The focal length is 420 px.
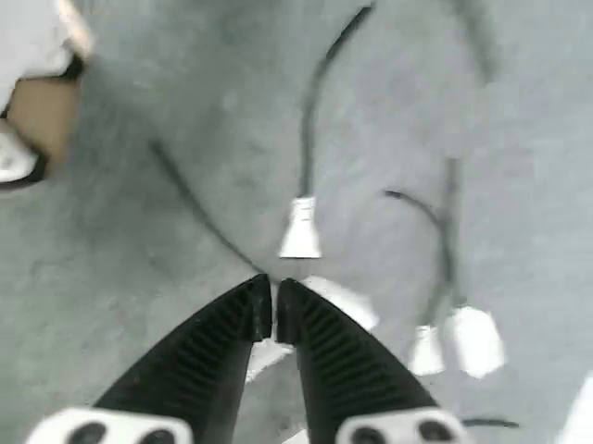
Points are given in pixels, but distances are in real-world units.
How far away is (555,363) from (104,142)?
43.0 centimetres

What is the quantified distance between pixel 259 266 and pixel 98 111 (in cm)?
13.4

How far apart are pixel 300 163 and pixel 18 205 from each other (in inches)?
6.45

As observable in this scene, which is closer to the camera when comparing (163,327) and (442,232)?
(163,327)

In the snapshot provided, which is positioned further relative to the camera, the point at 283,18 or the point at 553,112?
the point at 553,112

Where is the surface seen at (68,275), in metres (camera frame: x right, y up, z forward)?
(-0.129, -0.034, 0.245)

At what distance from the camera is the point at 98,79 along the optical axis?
0.23 m

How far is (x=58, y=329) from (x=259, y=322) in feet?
0.63

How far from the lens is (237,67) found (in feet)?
0.83

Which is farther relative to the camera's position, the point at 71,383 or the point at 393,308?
the point at 393,308

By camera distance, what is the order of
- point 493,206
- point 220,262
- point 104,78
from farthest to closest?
point 493,206, point 220,262, point 104,78

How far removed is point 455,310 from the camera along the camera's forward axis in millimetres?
339

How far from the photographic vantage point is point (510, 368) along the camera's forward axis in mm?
379

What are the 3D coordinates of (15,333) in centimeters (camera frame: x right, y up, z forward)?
(-15.9, -6.7, 24.2)

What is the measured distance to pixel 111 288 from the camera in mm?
254

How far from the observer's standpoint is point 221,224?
0.27 metres

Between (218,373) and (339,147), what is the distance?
211 mm

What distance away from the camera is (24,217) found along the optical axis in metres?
0.23

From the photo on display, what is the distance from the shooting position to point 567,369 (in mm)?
407

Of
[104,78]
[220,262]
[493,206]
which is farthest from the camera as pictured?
[493,206]

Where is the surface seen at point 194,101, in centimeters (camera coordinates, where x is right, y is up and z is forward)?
(-5.7, 6.8, 24.8)

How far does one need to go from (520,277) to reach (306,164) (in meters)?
0.22

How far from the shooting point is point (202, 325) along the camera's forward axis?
4.09 inches
